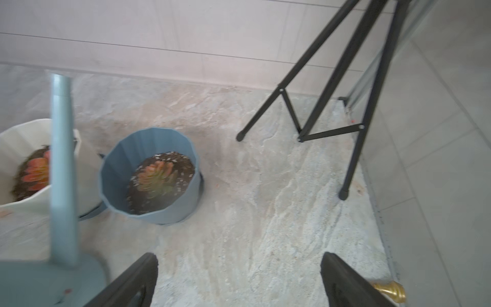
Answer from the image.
Operator: Please check if the succulent at (157,177)'s width goes beyond 2 inches.
1: No
2: Yes
Robot: 2
Operator: Not the pixel distance, the real one: how far is the succulent at (157,177) from the blue-grey faceted pot at (152,141)?
1: 4.5 inches
2: 2.8 inches
Robot: 2
Operator: Guess how far the blue-grey faceted pot is from the lens.
1: 12.4 inches
2: 4.5 inches
3: 7.5 inches
4: 2.7 inches
Robot: 1
